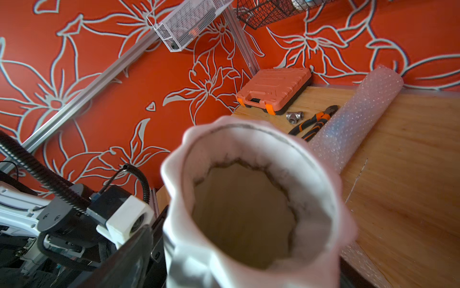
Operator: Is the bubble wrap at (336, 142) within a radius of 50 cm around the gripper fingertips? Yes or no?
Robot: yes
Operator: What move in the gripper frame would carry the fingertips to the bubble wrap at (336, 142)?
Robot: 23.5 cm to the right / 6.9 cm down / 24.5 cm forward
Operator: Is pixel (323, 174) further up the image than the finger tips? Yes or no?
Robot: yes
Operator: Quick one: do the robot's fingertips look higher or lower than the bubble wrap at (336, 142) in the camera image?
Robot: lower
